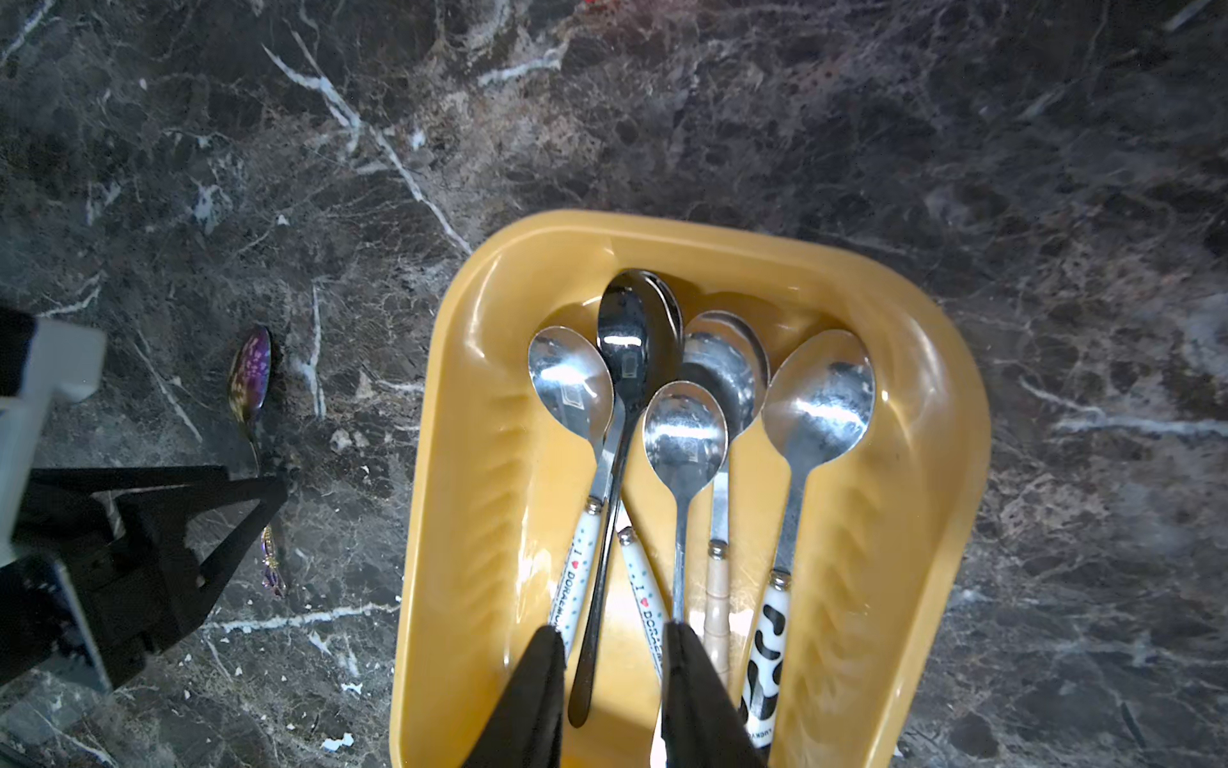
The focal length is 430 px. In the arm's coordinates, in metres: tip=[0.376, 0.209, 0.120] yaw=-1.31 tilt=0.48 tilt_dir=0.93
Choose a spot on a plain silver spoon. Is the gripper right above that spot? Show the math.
Plain silver spoon: pixel (816, 414)
Going straight down, the gripper lands at: (679, 500)
Offset right in the image ≈ 0.052 m
Offset up in the image ≈ 0.038 m
Image right, in the arm's axes = (cos(yaw), sin(yaw)) = (cos(-1.31), sin(-1.31)) = (0.258, -0.966)
Image up, in the arm's axes = (-sin(yaw), cos(yaw)) = (0.966, 0.258)
Move = offset right × image right + offset up × image up = 0.052 × (0.258, -0.966) + 0.038 × (0.966, 0.258) = (0.050, -0.040) m
New position = tip + move = (0.376, 0.209) + (0.050, -0.040) = (0.426, 0.169) m
Distance to move = √(0.050² + (-0.040)²) = 0.064 m
Lined up (within 0.02 m)? 0.064 ≥ 0.02, so no
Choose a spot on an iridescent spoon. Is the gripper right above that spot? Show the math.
Iridescent spoon: pixel (253, 361)
Going straight down, the gripper lands at: (679, 500)
Offset right in the image ≈ -0.250 m
Offset up in the image ≈ 0.053 m
Image right, in the arm's axes = (cos(yaw), sin(yaw)) = (cos(-1.31), sin(-1.31)) = (0.258, -0.966)
Image up, in the arm's axes = (-sin(yaw), cos(yaw)) = (0.966, 0.258)
Move = offset right × image right + offset up × image up = -0.250 × (0.258, -0.966) + 0.053 × (0.966, 0.258) = (-0.013, 0.255) m
New position = tip + move = (0.376, 0.209) + (-0.013, 0.255) = (0.363, 0.464) m
Distance to move = √((-0.013)² + 0.255²) = 0.255 m
Lined up (within 0.02 m)? 0.255 ≥ 0.02, so no
